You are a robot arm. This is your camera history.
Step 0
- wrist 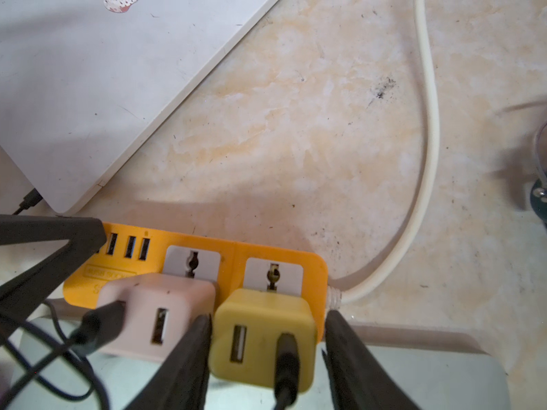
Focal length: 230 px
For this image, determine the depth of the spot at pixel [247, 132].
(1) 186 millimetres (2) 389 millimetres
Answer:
1
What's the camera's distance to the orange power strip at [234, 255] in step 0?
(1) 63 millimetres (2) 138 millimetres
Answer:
2
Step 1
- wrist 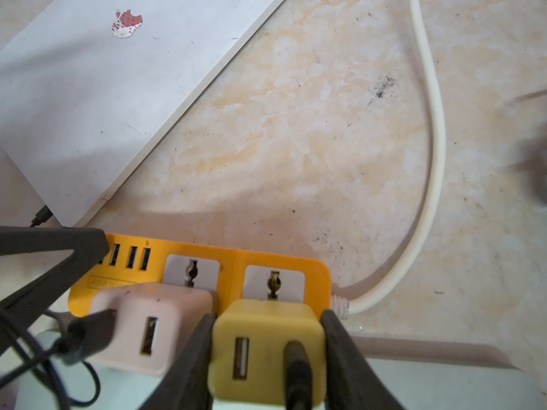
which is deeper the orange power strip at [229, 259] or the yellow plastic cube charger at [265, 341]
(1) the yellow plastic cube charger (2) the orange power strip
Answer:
2
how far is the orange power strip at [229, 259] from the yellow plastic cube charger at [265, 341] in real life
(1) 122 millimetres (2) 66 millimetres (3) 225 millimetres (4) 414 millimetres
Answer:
2
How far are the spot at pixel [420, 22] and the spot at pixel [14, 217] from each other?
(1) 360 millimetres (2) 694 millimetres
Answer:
1
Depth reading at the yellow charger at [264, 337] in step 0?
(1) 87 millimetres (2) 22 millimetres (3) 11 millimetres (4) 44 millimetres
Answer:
1
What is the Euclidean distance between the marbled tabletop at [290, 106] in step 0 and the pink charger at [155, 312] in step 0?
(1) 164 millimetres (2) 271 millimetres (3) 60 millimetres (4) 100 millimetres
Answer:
1
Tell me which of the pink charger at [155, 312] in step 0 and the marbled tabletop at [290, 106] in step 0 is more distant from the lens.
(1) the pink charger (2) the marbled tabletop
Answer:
2
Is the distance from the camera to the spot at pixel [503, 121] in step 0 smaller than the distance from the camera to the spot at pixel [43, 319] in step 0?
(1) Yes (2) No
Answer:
2
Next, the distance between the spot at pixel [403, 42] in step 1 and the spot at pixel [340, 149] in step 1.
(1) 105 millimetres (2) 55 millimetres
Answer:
1
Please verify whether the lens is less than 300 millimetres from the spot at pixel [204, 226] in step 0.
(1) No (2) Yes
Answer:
2
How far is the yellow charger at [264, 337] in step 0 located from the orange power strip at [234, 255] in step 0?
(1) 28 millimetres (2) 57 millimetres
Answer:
2
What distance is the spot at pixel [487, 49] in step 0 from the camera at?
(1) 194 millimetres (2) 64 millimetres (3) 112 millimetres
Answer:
1
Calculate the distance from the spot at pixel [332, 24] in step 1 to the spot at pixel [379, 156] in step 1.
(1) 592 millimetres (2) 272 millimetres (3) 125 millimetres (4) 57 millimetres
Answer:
3
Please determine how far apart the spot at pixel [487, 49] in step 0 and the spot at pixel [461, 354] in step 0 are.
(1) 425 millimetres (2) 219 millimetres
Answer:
2
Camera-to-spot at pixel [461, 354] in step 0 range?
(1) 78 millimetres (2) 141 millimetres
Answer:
2
